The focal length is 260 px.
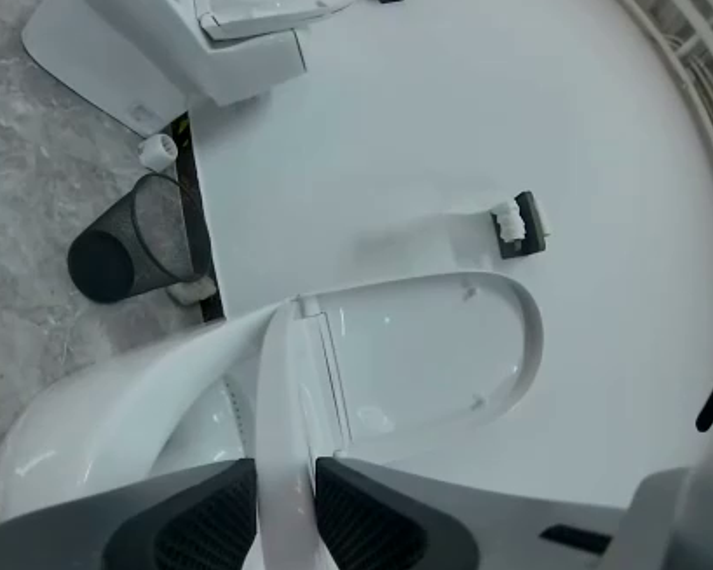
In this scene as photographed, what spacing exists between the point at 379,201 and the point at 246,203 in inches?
17.07

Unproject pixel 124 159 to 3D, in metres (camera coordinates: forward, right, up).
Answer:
(0.423, -0.482, 0.309)

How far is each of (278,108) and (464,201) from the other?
705 mm

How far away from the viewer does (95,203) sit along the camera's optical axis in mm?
328

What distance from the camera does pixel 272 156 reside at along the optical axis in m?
0.855

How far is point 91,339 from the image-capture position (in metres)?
0.264

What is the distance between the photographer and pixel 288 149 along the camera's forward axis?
85.6 centimetres

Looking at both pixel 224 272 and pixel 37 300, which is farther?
pixel 224 272

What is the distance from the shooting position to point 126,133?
1.450 feet

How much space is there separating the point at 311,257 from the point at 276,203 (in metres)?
0.221

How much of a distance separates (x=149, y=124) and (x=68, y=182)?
0.303 m

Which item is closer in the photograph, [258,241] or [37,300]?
[37,300]

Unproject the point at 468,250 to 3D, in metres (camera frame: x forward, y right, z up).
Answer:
(0.820, 0.337, 0.108)

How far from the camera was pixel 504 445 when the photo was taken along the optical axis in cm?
77.4

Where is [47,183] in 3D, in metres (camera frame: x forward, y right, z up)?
(0.240, -0.478, 0.202)

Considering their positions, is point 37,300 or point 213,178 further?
point 213,178

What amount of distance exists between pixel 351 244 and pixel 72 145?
0.738 meters

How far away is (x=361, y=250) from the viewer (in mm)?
820

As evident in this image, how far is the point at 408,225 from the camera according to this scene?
0.827 meters

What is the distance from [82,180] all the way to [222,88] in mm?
561

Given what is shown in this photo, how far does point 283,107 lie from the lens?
87.2 cm
